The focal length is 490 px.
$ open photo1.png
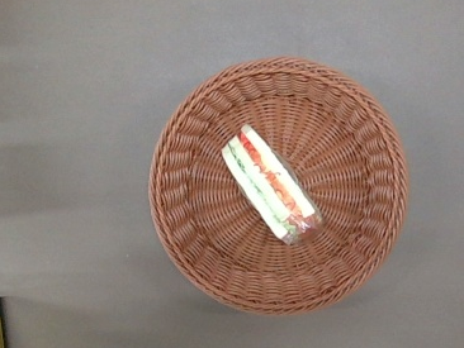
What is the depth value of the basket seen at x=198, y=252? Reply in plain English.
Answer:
The camera depth at the basket seen at x=198, y=252 is 59.5cm.
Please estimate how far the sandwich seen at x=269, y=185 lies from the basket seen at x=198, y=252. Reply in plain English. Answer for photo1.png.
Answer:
Between the sandwich seen at x=269, y=185 and the basket seen at x=198, y=252, the distance is 14.0cm.
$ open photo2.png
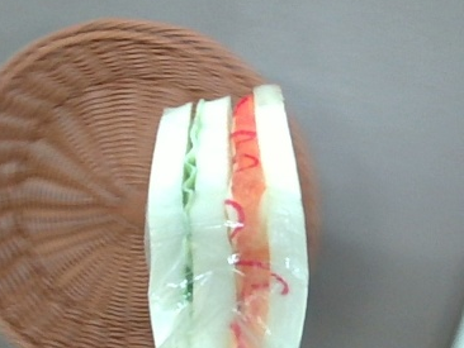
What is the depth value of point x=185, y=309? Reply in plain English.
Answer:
Point x=185, y=309 appears at a camera distance of 13.6cm.
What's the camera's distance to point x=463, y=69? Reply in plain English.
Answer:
The distance from the camera to point x=463, y=69 is 40.3cm.
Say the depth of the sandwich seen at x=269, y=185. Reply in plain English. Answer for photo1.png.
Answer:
The distance between the camera and the sandwich seen at x=269, y=185 comes out to 51.6cm.
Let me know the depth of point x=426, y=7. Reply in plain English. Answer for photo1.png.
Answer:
Looking through the camera, point x=426, y=7 is about 58.2cm away.
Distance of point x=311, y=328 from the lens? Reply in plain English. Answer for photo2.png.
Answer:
The picture puts point x=311, y=328 at a depth of 42.8cm.
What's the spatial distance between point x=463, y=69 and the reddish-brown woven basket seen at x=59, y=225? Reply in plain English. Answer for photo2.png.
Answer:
distance from point x=463, y=69 to the reddish-brown woven basket seen at x=59, y=225 is roughly 37.0cm
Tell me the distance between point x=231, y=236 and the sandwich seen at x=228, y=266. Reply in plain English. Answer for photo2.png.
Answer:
The sandwich seen at x=228, y=266 lies at a distance from point x=231, y=236 of about 1.0cm.
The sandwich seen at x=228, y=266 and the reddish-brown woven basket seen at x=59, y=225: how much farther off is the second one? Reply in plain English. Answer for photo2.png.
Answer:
The depth gap between the sandwich seen at x=228, y=266 and the farther reddish-brown woven basket seen at x=59, y=225 is 30.0cm.
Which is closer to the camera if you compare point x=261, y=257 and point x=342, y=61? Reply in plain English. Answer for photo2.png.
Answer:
Of point x=261, y=257 and point x=342, y=61, the shallower in depth is point x=261, y=257.
